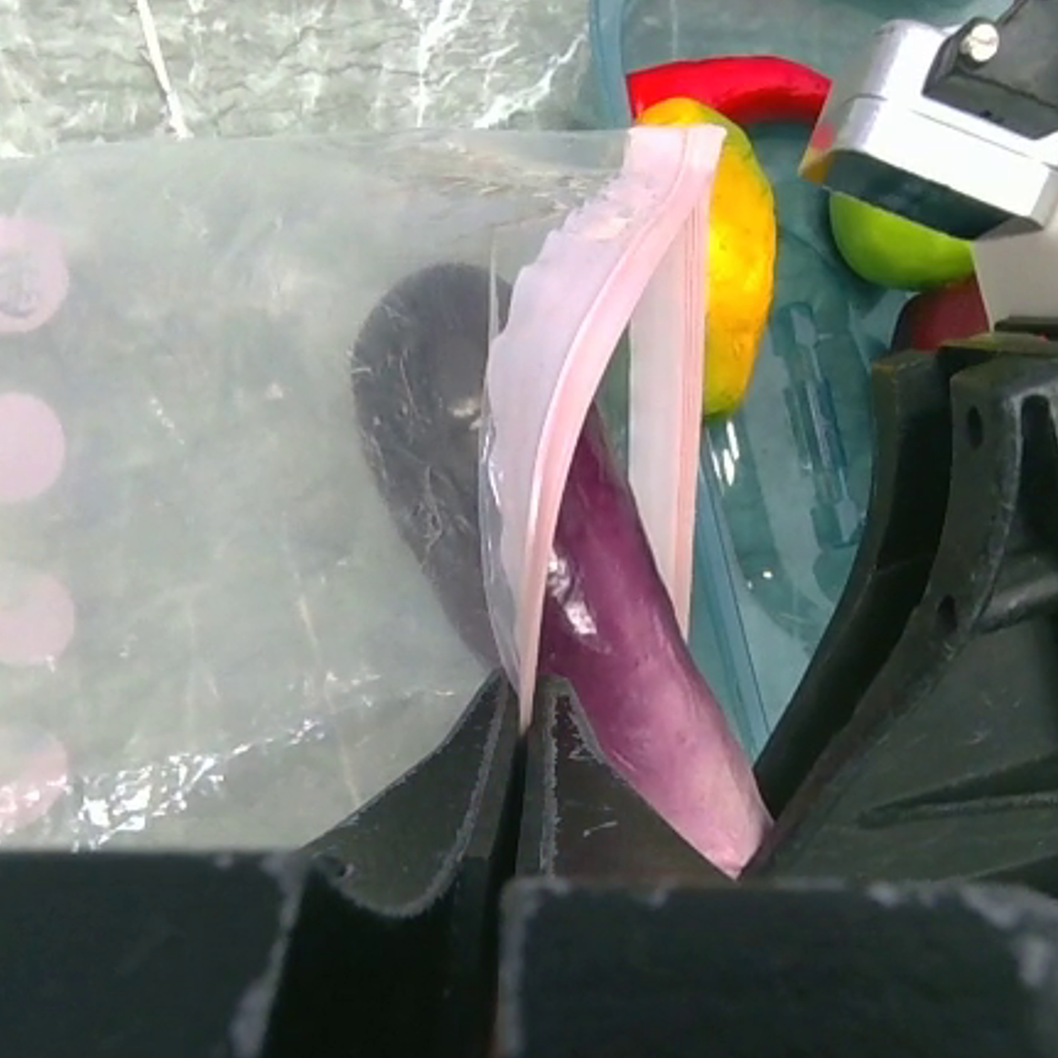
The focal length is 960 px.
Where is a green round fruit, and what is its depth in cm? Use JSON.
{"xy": [897, 254], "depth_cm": 39.0}
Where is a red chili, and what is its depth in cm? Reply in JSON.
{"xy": [754, 89], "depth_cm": 37.9}
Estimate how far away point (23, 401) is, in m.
0.268
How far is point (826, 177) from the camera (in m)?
0.188
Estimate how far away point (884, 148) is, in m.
0.167
